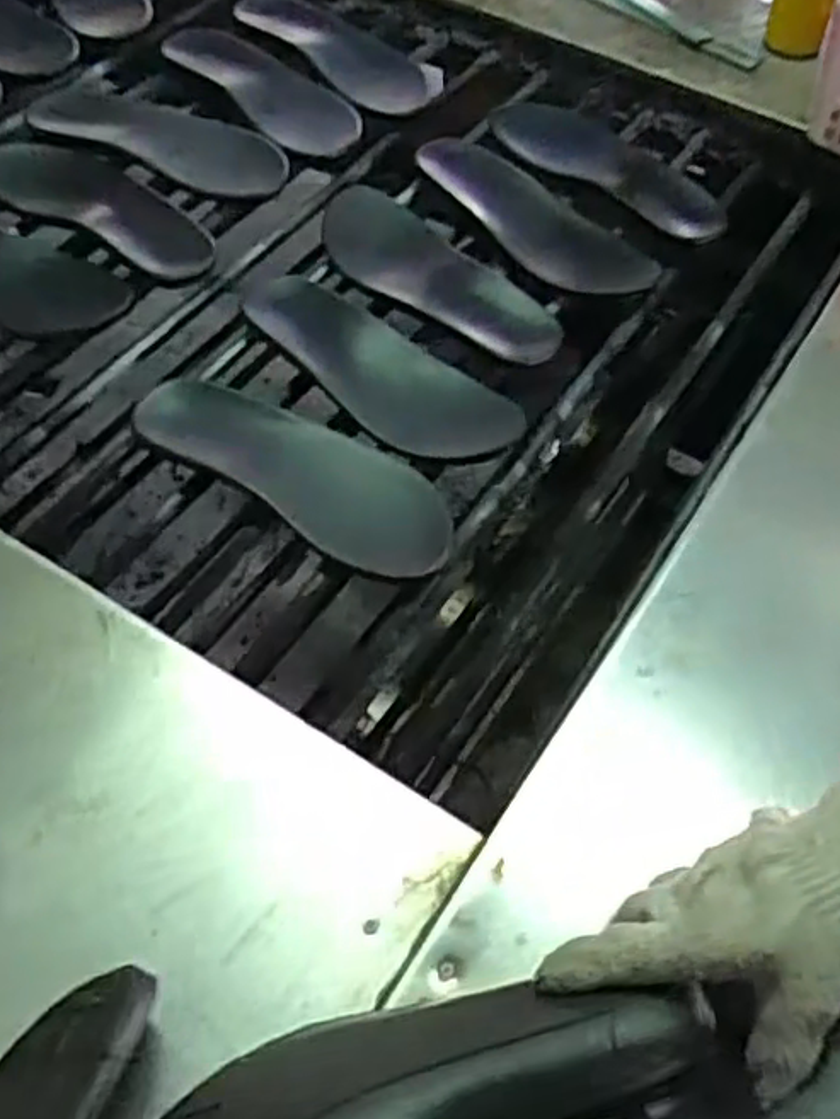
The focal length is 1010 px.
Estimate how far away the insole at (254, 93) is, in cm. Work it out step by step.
Edges: (179, 31), (348, 150)
Physical size ≈ 20.7 cm
Size in pixels = √((348 - 179)² + (150 - 31)²) = 207 px
Depth = focal length · physical size / size in pixels = 1010 · 20.7 / 207 = 101.0 cm
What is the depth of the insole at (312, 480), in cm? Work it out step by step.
Edges: (147, 394), (449, 555)
Physical size ≈ 25.1 cm
Size in pixels = √((449 - 147)² + (555 - 394)²) = 342 px
Depth = focal length · physical size / size in pixels = 1010 · 25.1 / 342 = 74.1 cm
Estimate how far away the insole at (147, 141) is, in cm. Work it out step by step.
Edges: (31, 108), (286, 182)
Physical size ≈ 25.3 cm
Size in pixels = √((286 - 31)² + (182 - 108)²) = 266 px
Depth = focal length · physical size / size in pixels = 1010 · 25.3 / 266 = 96.1 cm
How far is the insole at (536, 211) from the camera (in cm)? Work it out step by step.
Edges: (418, 150), (635, 294)
Physical size ≈ 23.8 cm
Size in pixels = √((635 - 418)² + (294 - 150)²) = 260 px
Depth = focal length · physical size / size in pixels = 1010 · 23.8 / 260 = 92.5 cm
